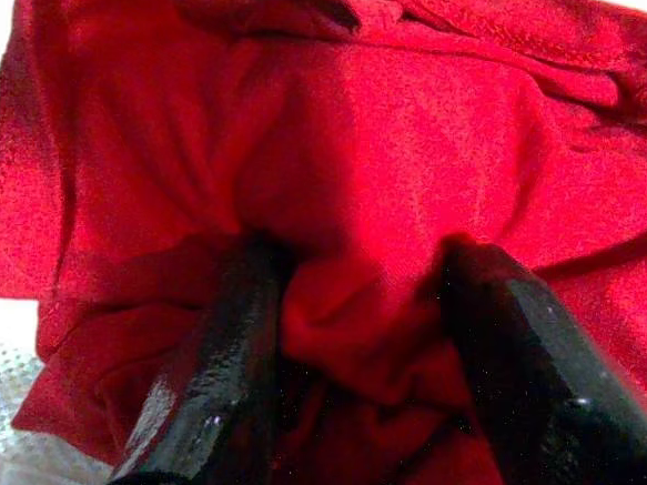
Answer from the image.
larger camera distance the red garment near 345,194 or the spot at pixel 608,152 - the spot at pixel 608,152
direct distance the spot at pixel 63,130–the red garment near 345,194 - 6.7 centimeters
lens-to-spot at pixel 163,236 distance - 10.2 centimeters
deeper of the spot at pixel 63,130 and the spot at pixel 522,401 - the spot at pixel 63,130
range to the spot at pixel 212,132 - 9.4 centimeters
